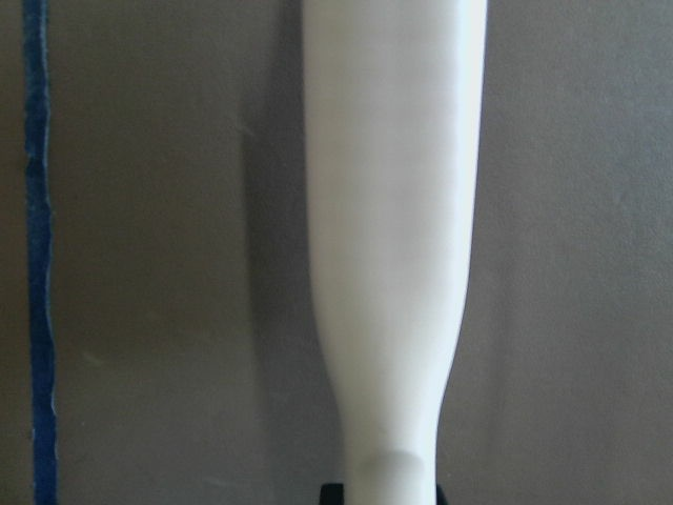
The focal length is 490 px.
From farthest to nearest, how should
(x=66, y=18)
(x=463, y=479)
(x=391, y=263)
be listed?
(x=463, y=479) → (x=66, y=18) → (x=391, y=263)

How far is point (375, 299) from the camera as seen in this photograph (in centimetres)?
11.6

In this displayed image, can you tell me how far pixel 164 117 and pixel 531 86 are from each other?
0.453 ft

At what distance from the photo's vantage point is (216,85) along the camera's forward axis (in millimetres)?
181

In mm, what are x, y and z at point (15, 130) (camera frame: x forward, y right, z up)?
(182, -121, 45)

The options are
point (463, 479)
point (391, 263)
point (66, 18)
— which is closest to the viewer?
point (391, 263)

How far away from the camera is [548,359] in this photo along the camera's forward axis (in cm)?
19.6

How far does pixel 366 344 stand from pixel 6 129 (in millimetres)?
162

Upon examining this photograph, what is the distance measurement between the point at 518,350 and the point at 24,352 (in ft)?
0.65

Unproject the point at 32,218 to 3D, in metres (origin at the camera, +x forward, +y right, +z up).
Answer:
(0.187, -0.118, 0.013)

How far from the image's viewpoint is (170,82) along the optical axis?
18.1 centimetres

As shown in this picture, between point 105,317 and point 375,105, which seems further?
point 105,317

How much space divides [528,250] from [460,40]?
97mm

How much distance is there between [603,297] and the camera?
19.3 centimetres

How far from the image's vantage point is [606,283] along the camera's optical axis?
192 mm

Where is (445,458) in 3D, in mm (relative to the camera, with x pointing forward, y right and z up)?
(202, 45, -86)

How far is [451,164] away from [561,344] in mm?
113

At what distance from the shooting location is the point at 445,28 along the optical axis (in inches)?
4.70

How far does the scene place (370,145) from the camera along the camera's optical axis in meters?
0.12

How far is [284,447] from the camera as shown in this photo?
0.657ft

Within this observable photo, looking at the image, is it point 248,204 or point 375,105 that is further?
point 248,204

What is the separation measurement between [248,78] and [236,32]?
0.056ft

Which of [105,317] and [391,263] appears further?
[105,317]
